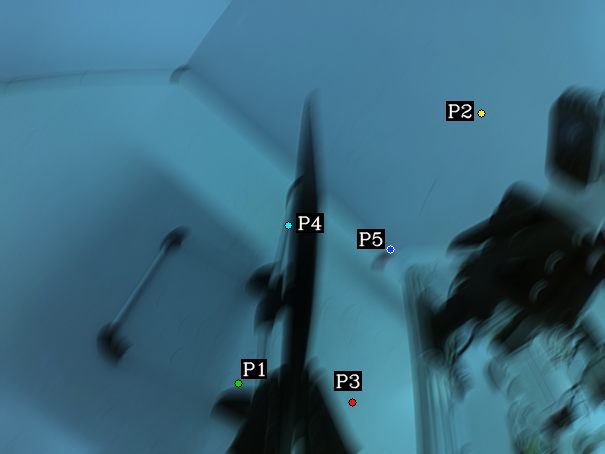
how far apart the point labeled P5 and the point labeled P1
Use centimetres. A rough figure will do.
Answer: 55 cm
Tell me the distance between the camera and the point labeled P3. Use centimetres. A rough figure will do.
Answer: 33 cm
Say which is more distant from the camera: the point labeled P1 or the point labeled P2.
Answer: the point labeled P2
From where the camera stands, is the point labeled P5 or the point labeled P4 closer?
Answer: the point labeled P4
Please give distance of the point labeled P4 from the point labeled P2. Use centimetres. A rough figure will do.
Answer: 47 cm
